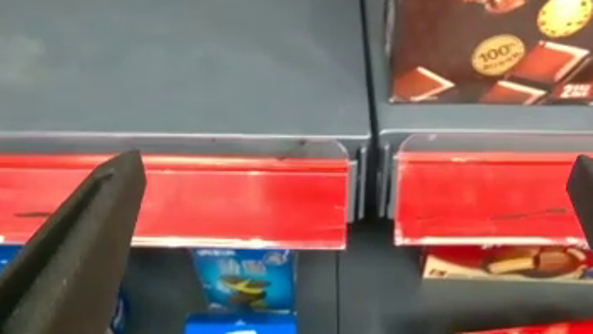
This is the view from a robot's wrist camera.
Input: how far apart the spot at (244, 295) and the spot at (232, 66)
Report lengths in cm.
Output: 37.3 cm
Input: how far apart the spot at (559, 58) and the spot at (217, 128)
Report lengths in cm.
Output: 14.0 cm
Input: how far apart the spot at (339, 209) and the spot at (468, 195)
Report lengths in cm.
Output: 5.4 cm
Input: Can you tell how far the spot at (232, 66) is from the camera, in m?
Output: 0.260 m
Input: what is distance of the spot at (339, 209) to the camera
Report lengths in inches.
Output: 9.2 in
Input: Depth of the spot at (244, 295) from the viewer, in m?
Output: 0.584 m
